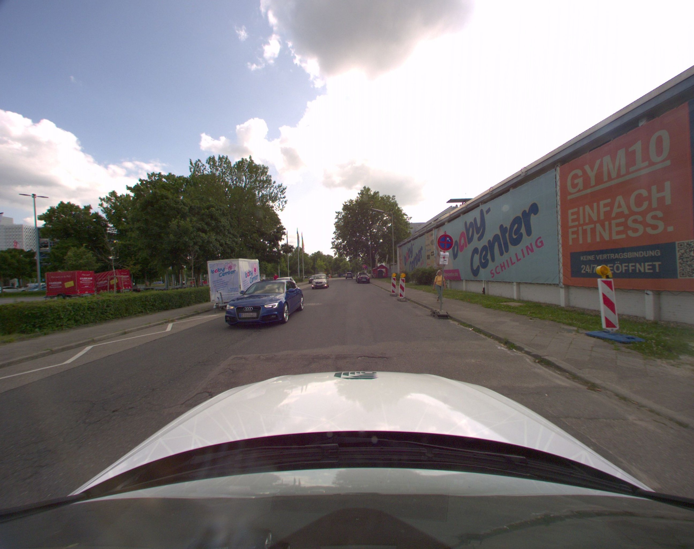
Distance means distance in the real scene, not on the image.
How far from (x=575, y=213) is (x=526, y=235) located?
3.45 metres

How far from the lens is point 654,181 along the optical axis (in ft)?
30.1

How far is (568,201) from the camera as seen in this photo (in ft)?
41.7

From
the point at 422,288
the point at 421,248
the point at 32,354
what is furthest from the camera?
the point at 421,248

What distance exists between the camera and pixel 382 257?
67215 mm

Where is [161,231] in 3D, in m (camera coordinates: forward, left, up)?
(27.05, 19.87, 4.29)

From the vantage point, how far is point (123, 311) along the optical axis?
10.7m

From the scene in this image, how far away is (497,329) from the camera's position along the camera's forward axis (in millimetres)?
6549

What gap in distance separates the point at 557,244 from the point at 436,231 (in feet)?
60.2

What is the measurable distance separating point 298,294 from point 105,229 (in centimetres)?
7585

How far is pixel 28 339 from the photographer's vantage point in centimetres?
749

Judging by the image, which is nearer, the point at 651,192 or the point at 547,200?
the point at 651,192

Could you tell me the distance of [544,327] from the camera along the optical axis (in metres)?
6.58

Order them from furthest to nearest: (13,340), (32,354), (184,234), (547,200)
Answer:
(184,234), (547,200), (13,340), (32,354)

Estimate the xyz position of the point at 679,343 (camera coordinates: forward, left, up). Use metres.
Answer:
(4.87, -6.15, -1.30)

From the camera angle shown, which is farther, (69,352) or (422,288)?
(422,288)

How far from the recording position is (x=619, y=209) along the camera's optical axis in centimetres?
1039

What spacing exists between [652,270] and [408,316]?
9004mm

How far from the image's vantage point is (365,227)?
5845cm

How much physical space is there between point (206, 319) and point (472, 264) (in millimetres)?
20597

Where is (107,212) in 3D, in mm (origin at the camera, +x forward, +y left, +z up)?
(57855, 54378, 13301)

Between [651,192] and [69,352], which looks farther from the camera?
[651,192]

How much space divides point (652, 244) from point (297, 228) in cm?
5530
